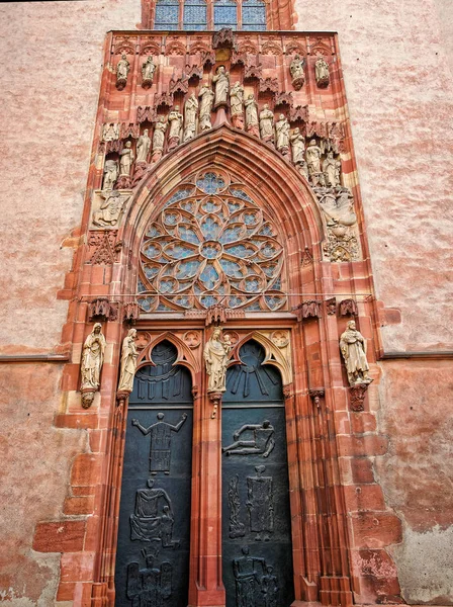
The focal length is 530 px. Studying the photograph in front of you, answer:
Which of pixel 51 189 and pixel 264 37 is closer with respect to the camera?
pixel 51 189

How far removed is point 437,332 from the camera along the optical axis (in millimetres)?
8742

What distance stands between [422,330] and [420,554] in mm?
3426

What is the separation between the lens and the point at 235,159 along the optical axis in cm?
1078

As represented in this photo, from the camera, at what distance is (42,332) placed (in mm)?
8625

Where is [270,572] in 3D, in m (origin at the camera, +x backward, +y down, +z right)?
(-7.93, 4.05, 0.66)

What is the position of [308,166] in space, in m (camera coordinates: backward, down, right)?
(-10.45, -2.72, 1.64)

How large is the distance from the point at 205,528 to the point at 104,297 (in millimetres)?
3962

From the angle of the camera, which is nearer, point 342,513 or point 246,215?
point 342,513

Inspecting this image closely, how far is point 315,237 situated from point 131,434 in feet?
15.7

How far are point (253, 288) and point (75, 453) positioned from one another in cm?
428

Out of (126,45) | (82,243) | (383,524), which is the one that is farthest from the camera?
(126,45)

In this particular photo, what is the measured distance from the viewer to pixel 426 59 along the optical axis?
37.8 feet

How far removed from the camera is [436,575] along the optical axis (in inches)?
285

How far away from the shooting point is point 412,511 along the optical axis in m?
7.57

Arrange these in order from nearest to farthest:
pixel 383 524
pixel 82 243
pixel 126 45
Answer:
pixel 383 524 → pixel 82 243 → pixel 126 45

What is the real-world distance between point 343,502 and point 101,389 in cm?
398

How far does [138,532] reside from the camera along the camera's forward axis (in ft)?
26.2

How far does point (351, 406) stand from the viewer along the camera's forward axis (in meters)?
8.20

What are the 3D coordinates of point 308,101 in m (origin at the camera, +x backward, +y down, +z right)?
(-11.31, -4.34, 1.77)

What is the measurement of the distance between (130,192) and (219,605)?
23.1 ft

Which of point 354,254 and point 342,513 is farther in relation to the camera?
point 354,254

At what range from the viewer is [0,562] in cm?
717
